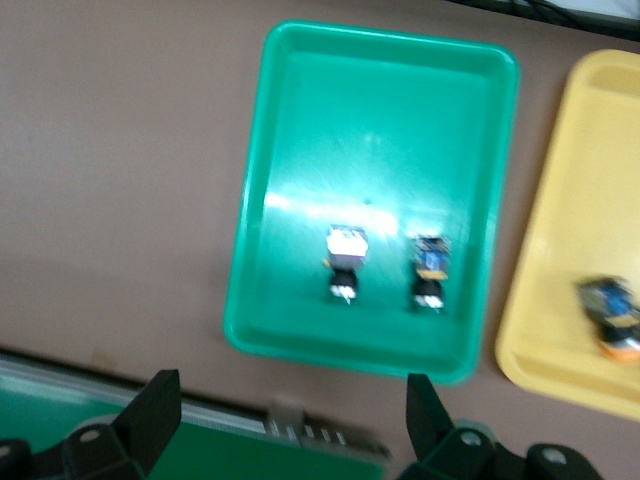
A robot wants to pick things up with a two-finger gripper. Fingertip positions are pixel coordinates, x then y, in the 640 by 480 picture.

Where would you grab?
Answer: [[318, 266], [373, 265]]

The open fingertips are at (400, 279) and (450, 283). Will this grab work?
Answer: Yes

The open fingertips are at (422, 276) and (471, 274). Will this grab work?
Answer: No

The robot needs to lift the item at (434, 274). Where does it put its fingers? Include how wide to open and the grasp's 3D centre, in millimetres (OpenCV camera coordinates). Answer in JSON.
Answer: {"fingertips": [[401, 274], [450, 272]], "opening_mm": 49, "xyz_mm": [105, 32, 391]}

